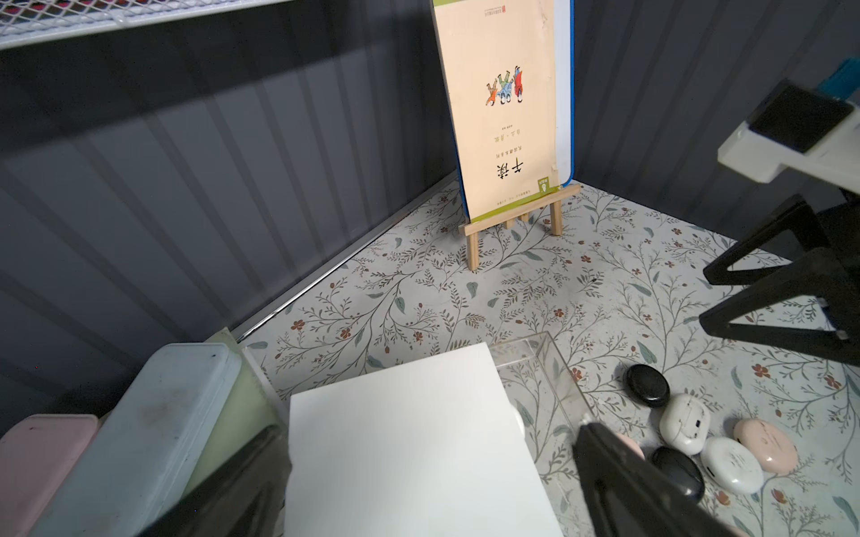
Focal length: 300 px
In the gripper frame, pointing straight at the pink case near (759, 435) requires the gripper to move down.
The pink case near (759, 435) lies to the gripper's right.
